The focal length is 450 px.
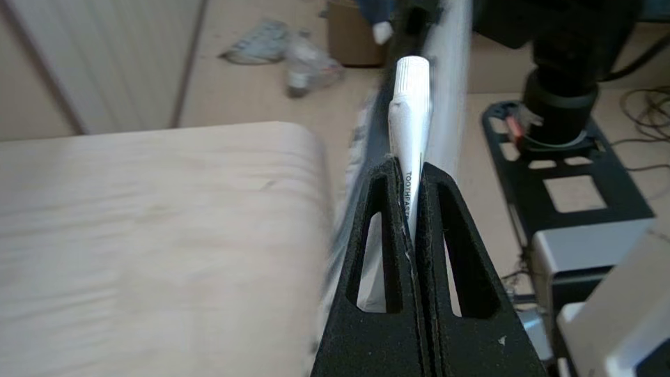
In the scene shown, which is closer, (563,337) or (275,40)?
(563,337)

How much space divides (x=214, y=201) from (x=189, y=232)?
0.028 m

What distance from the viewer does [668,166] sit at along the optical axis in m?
1.335

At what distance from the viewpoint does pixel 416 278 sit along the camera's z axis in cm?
8.9

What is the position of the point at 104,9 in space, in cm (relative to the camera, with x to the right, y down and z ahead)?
(-51.0, -39.8, 104.2)

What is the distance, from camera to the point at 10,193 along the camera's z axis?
13.03 inches

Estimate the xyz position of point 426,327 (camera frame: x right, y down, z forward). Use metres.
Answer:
(0.016, 0.024, 0.078)

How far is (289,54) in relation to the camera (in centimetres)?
154.6

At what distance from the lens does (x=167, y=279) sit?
0.921 ft

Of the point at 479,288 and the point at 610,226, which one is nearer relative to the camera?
the point at 479,288

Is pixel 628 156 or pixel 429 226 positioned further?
pixel 628 156

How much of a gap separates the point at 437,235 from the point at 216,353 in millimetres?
193

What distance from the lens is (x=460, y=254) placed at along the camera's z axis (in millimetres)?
97

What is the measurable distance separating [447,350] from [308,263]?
0.221 meters

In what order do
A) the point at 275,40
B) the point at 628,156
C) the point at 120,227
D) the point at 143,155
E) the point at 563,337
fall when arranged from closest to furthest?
1. the point at 120,227
2. the point at 143,155
3. the point at 563,337
4. the point at 628,156
5. the point at 275,40

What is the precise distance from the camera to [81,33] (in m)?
0.935

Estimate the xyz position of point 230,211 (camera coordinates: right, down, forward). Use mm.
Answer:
(-71, 16, 315)

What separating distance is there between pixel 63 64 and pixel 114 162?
25.23 inches

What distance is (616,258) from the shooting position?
44.1 centimetres

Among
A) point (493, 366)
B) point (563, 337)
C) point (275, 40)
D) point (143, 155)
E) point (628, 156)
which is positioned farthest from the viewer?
point (275, 40)

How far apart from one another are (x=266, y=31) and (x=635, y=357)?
1686 mm

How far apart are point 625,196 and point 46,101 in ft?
1.867

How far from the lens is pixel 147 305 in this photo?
270 mm
